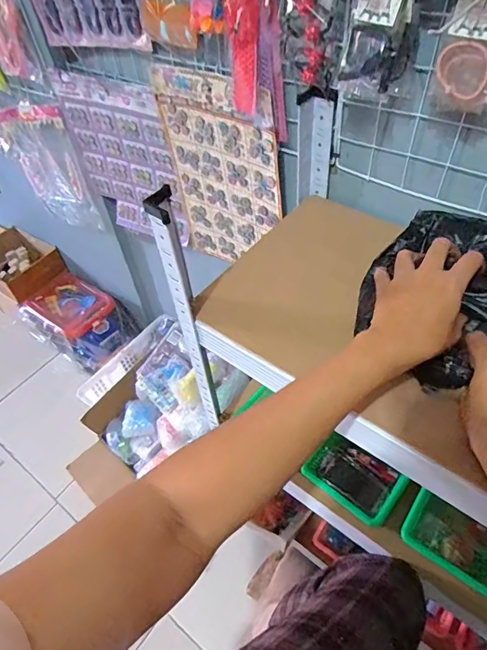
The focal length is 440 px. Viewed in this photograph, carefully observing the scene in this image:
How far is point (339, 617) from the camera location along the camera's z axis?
0.517m

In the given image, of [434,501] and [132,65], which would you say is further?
[132,65]

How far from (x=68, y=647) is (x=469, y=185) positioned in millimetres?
587

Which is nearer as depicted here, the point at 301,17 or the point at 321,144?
the point at 301,17

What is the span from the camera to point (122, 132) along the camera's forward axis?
0.860 m

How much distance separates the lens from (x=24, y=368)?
145.5cm

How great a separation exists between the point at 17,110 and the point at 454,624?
1.325m

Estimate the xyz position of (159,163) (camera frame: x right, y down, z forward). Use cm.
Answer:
(-16.6, -32.2, 86.7)

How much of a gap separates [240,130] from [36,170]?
2.121ft

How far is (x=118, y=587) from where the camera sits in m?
0.285

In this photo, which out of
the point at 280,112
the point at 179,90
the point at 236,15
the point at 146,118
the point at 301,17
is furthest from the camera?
the point at 146,118

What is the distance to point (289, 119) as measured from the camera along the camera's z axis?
60.9cm

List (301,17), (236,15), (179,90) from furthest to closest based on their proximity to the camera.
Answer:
(179,90)
(236,15)
(301,17)

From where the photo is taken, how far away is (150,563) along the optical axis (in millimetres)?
296

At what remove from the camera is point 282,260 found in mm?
647

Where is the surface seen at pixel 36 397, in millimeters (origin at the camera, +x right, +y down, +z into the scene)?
(-660, 230, 1389)

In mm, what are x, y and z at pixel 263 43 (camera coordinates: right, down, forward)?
(25, -350, 543)

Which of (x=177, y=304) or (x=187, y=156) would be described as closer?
(x=177, y=304)

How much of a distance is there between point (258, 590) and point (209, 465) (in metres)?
0.802

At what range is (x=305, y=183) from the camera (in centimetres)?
65.6

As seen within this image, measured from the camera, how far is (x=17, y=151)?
3.582 ft

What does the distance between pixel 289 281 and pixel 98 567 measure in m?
0.469

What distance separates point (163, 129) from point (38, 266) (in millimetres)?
867
